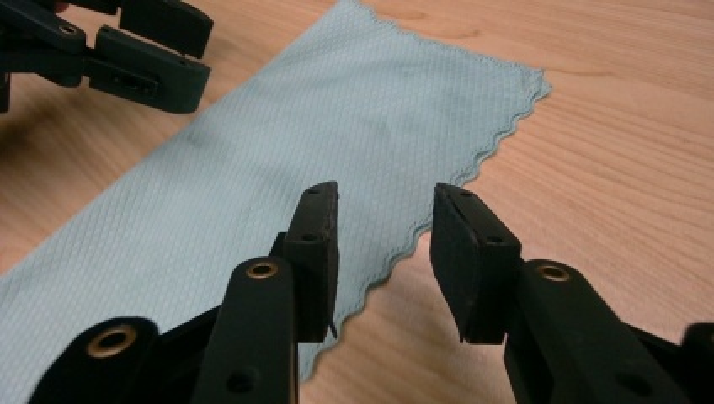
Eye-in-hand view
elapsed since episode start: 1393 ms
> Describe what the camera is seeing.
A light blue cloth lies on a wood-grain table, with black gripper jaws in the foreground and part of another black gripper at the upper left.
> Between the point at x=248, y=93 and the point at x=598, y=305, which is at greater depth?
The point at x=248, y=93
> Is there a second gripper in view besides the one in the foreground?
Yes, part of another black gripper is visible at the upper left.
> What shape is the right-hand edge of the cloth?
It's wavy, with a scalloped zigzag outline.
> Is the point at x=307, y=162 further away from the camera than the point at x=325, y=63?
No
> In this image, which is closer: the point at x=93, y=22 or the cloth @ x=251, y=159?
The cloth @ x=251, y=159
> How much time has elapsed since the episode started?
1393 ms have elapsed since the episode started.
